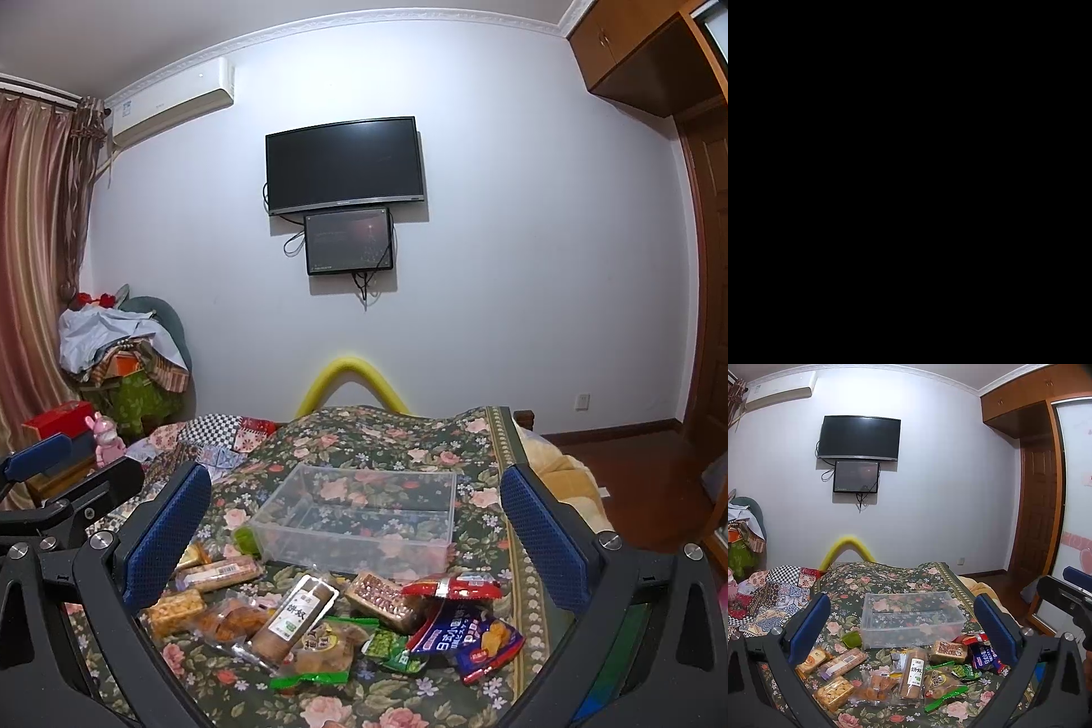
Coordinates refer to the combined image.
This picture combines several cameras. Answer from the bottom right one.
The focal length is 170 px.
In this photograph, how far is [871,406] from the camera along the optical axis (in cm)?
122.3

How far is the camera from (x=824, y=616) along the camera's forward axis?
0.096 m

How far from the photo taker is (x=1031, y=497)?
173.9 centimetres

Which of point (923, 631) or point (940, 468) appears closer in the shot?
point (923, 631)

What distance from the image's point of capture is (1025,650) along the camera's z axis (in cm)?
5.3

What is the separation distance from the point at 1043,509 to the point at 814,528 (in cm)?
251.3

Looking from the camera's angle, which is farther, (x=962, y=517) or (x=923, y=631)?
(x=962, y=517)

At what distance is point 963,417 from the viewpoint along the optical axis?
4.951 ft

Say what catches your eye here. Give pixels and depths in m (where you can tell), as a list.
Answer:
- snack packets (898, 669): 0.285 m
- clear bin (913, 617)

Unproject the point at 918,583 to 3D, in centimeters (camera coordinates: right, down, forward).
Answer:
(3.6, 16.1, 72.7)

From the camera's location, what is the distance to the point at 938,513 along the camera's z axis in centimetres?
173.7

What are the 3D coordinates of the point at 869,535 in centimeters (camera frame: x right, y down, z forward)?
(-37.8, -9.9, 158.1)

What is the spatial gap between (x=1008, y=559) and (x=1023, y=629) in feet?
8.322

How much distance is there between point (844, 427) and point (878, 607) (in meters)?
1.481

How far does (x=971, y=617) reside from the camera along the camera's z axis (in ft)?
1.608

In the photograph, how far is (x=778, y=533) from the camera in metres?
1.280

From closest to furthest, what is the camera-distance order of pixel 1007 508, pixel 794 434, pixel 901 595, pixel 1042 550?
pixel 901 595
pixel 794 434
pixel 1042 550
pixel 1007 508

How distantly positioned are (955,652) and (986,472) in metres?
2.021
